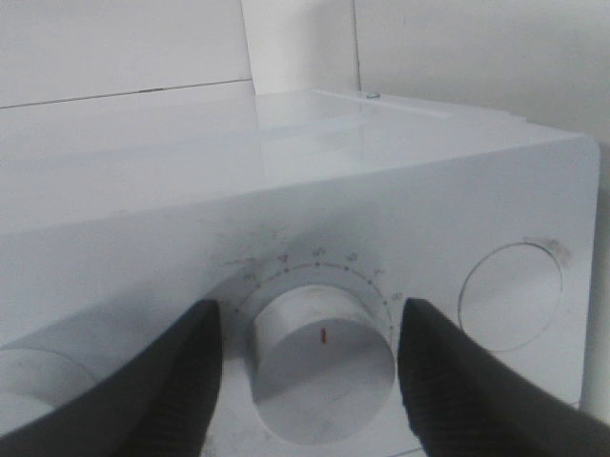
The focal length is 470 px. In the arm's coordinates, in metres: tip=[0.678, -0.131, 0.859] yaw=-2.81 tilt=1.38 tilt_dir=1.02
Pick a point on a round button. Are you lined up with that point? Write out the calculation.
Round button: at (322, 381)
Where the gripper would land if it went straight down: (306, 334)
Error right in the picture ≈ 0.011 m
Error up in the picture ≈ -0.002 m
Picture right, in the arm's axes = (cos(yaw), sin(yaw)) = (cos(-2.81), sin(-2.81)) = (-0.946, -0.326)
Picture up, in the arm's axes = (-sin(yaw), cos(yaw)) = (0.326, -0.946)
Move = error right × picture right + error up × picture up = 0.011 × (-0.946, -0.326) + (-0.002) × (0.326, -0.946) = (-0.011, -0.002) m
Target = tip + move = (0.678, -0.131) + (-0.011, -0.002) = (0.667, -0.133) m
Distance to move = √((-0.011)² + (-0.002)²) = 0.011 m
Lined up (within 0.02 m)? 0.011 < 0.02, so yes
